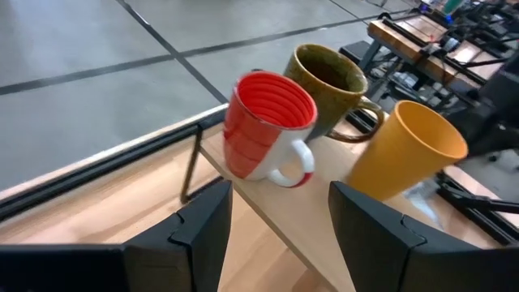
Prompt: With the gripper at the image centre, which of its sides is more likely to bump the orange cup, left or right?
A. right
B. left
Response: A

Prompt: In a mirrored, selfie-style preview of this shot, which way from the orange cup is the red mug: right or left?
A. right
B. left
Response: A

